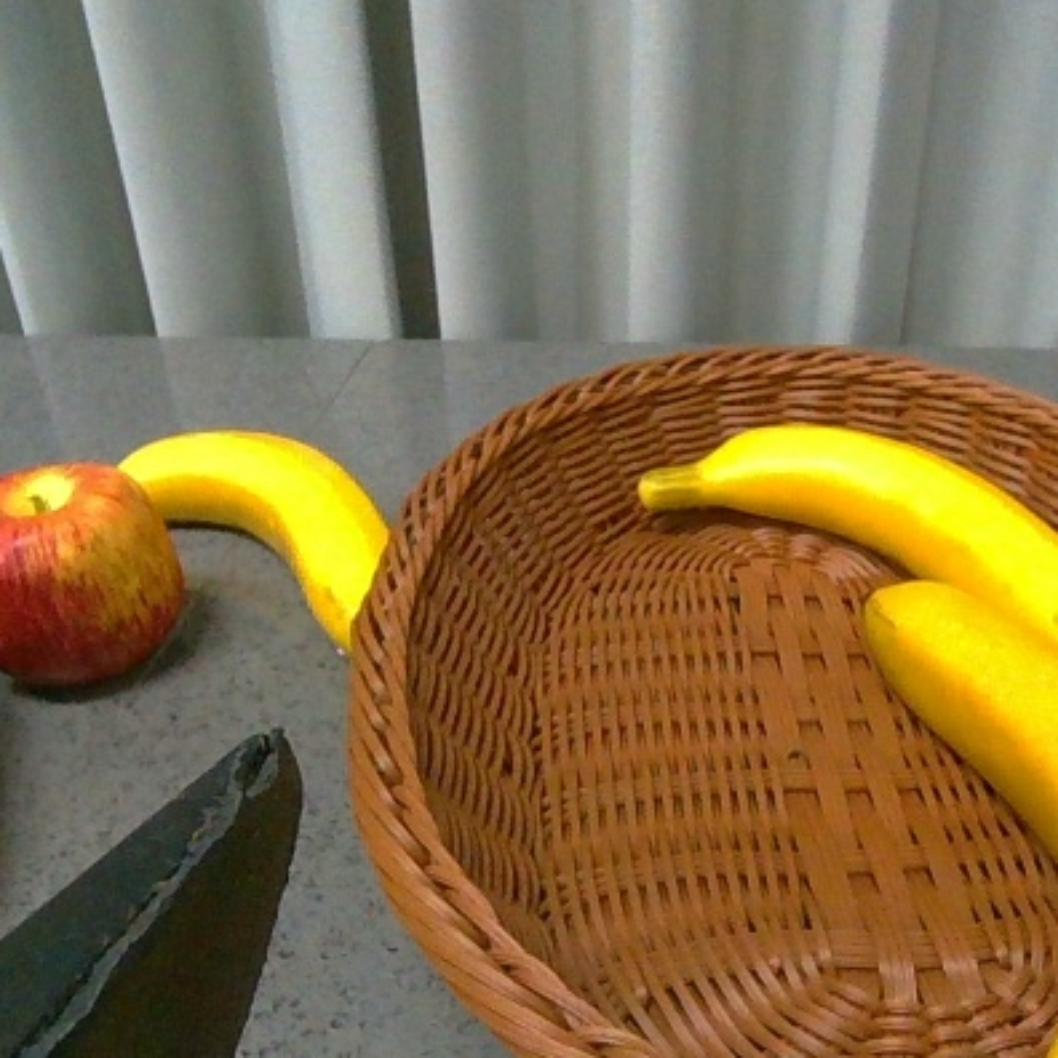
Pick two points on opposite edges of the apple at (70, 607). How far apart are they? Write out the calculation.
True span ≈ 7.5 cm
Edges: (25, 470), (96, 683)
Span in pixels = √((96 − 25)² + (683 − 470)²) = 225 px
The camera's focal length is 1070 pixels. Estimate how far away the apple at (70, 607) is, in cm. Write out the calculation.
Depth = focal length × true span ÷ span in pixels = 1070 × 7.5 ÷ 225 = 35.7 cm
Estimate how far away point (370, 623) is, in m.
0.28
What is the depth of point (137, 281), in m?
0.67
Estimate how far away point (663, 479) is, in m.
0.41
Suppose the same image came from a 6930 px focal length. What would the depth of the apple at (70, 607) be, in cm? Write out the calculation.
Depth = focal length × true span ÷ span in pixels = 6930 × 7.5 ÷ 225 = 231.0 cm
